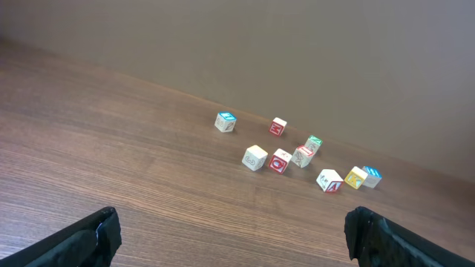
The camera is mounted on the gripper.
Prompt: Relative to my gripper, is the shell-and-W cube located at [225, 122] on the left or the right?
Response: left

Prompt: Approach-axis distance from fingertips to the shell-and-W cube located at [225, 122], please. I need it in cm. Just the number.
Response: 38.5

